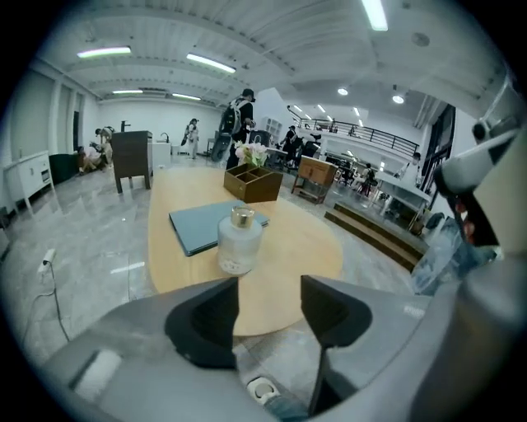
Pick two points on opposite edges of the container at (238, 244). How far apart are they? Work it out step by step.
True size ≈ 5.8 cm
Opposite edges: (218, 236), (259, 244)
Apparent size = √((259 - 218)² + (244 - 236)²) = 42 px
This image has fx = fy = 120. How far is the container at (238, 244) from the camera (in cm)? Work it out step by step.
Depth = focal length × true size / apparent size = 120 × 5.8 / 42 = 16.6 cm
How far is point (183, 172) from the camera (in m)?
0.614
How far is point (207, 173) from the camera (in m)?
0.682
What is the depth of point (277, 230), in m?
0.319
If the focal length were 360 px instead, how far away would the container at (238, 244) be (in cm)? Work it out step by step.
Depth = focal length × true size / apparent size = 360 × 5.8 / 42 = 49.7 cm
